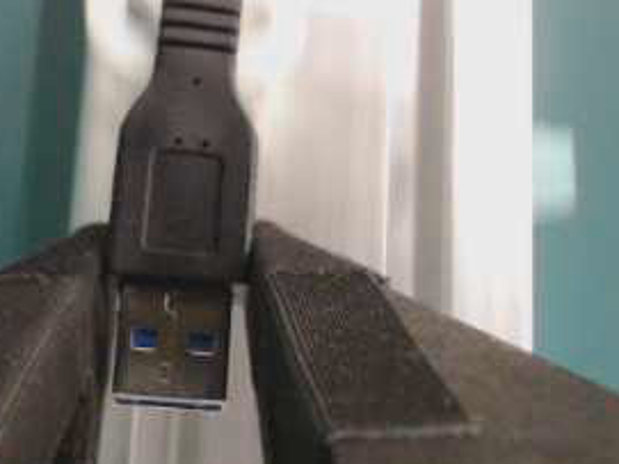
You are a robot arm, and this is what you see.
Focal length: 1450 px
**As seen in the photo, which lies farther from the camera: the spot at [215, 291] or the spot at [400, 250]?**
the spot at [400, 250]

**How far away from the viewer does the spot at [44, 10] sit?**
8.6 inches

**Could you check which is nearer to the camera, the spot at [154, 120] or the spot at [28, 309]?**
the spot at [28, 309]

**What is the direct line distance between the spot at [215, 291] and the spot at [154, 120]?**
0.8 inches

**How much is the distance from the spot at [28, 309] to the spot at [375, 414]?**
1.5 inches

**Which is nearest the camera out of the spot at [503, 12] and the spot at [375, 414]?**
the spot at [375, 414]

**Kindly provide the distance between the spot at [400, 250] and the spot at [503, 12].**
1.5 inches

